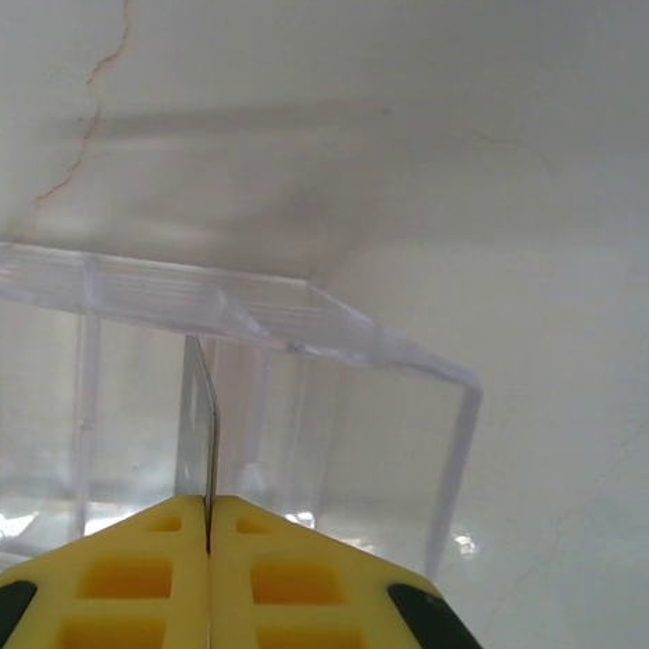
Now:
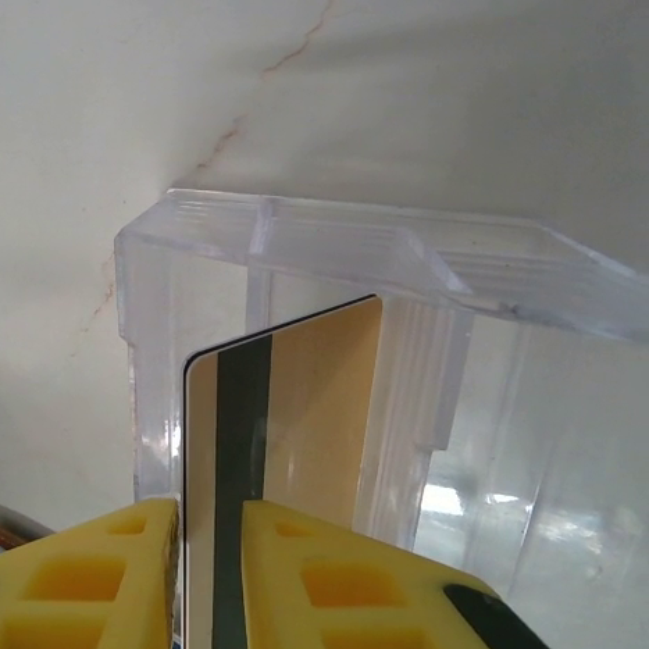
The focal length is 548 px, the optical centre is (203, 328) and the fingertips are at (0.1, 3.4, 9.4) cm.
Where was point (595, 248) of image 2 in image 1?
[346, 302]
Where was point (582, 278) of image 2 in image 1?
[340, 324]
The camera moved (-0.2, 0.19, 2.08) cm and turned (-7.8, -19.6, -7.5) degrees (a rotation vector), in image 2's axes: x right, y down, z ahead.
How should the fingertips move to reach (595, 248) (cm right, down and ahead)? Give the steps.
Match in image 1: (346, 302)
Lens distortion: small
With the camera's turn undone = (346, 302) rotated by (7.8, 19.6, 7.5) degrees = (588, 251)
Parallax in x = 588 - 595 = -7 px, too small to triangulate
Depth ≈ 11.0 cm
Right of the camera = (x - centre x) × depth / focal length = (595 - 203) × 11.0 / 548 = 7.9 cm
Down from the camera = (y - centre y) × depth / focal length = (248 - 328) × 11.0 / 548 = -1.6 cm
From the fingertips = (right, down, depth) - fingertips = (7.9, -1.6, 11.0) - (0.1, 3.4, 9.4) = (7.8, -5.0, 1.6) cm
Between the fingers? no
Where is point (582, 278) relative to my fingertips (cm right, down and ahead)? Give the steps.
Match in image 1: (340, 324)
Lens distortion: too large to triangulate
Depth ≈ 11.2 cm
Right of the camera ≈ 7.9 cm
Down from the camera ≈ -1.0 cm
From the fingertips = (right, down, depth) - fingertips = (7.9, -1.0, 11.2) - (0.1, 3.4, 9.4) = (7.8, -4.4, 1.8) cm
Between the fingers? no
